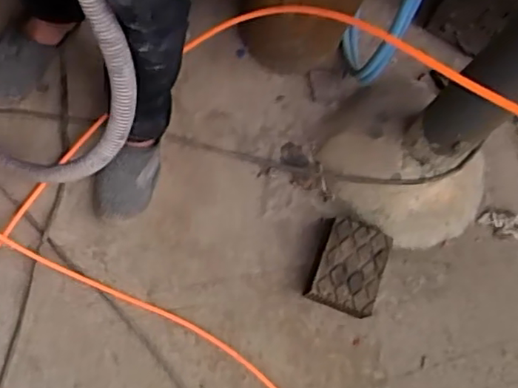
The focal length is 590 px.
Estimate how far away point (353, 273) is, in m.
1.19
